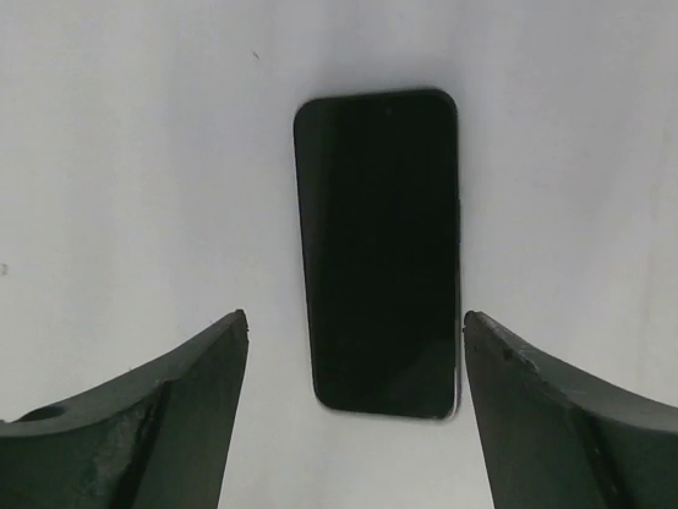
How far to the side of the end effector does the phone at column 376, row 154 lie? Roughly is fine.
Right: 1 centimeter
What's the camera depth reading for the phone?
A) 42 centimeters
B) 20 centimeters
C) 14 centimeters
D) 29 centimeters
B)
